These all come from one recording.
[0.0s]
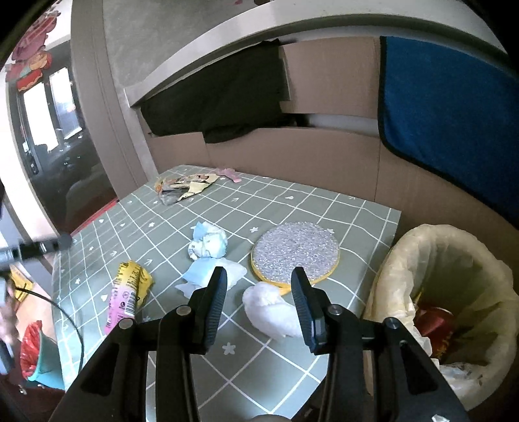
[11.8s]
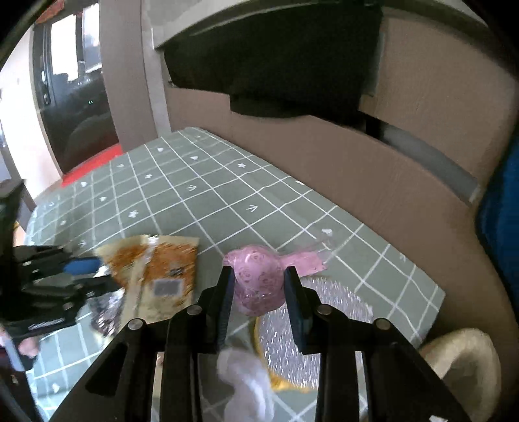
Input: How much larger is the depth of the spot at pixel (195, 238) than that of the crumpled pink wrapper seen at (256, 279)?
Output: approx. 93 mm
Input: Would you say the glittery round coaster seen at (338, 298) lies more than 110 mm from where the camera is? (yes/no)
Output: yes
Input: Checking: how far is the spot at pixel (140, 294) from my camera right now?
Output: approx. 162 mm
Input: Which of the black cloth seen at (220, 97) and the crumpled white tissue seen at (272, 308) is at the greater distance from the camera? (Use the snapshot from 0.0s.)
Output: the black cloth
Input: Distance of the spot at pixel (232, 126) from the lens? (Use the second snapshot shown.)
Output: approx. 395 mm
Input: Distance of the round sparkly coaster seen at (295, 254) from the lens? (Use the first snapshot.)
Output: approx. 228 mm
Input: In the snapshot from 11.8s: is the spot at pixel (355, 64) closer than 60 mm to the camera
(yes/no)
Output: no
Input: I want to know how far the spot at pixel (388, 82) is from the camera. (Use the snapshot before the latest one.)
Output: approx. 171 mm
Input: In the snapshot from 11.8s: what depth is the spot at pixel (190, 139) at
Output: approx. 425 mm
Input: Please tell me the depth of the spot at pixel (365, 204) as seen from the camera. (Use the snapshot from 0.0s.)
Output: approx. 297 mm
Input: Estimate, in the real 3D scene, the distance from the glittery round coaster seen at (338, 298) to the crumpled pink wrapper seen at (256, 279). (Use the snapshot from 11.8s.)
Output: approx. 101 mm
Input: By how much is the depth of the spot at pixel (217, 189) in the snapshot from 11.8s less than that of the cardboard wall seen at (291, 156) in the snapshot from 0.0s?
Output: 71 mm
